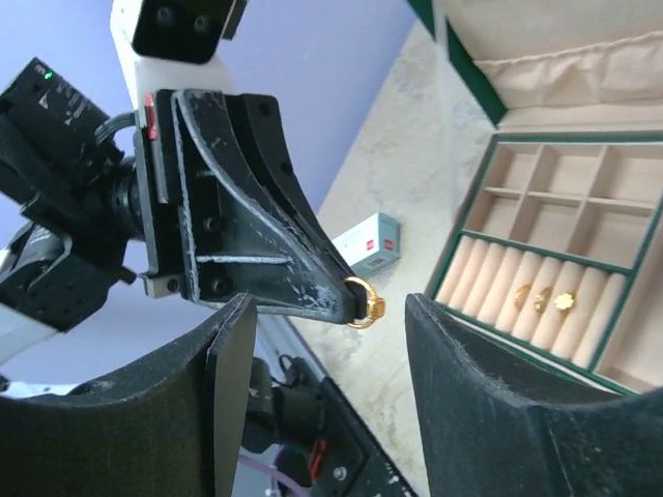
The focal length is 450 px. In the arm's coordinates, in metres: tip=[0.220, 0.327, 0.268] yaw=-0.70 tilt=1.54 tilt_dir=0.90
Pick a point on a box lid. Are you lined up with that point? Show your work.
Box lid: at (605, 64)
Going straight down, the gripper lands at: (617, 411)
Error right in the image ≈ 0.085 m, after correcting for the viewing angle (in raw pixels, the point is left of the landing spot)
Error up in the image ≈ 0.188 m
Image right, in the arm's axes = (cos(yaw), sin(yaw)) = (cos(-0.70), sin(-0.70)) = (0.765, -0.644)
Image up, in the arm's axes = (-sin(yaw), cos(yaw)) = (0.644, 0.765)
Move = error right × image right + error up × image up = 0.085 × (0.765, -0.644) + 0.188 × (0.644, 0.765) = (0.186, 0.089) m
Target = tip + move = (0.220, 0.327) + (0.186, 0.089) = (0.406, 0.416) m
Length of the move = √(0.186² + 0.089²) = 0.206 m
Lined up (within 0.02 m)? 0.206 ≥ 0.02, so no
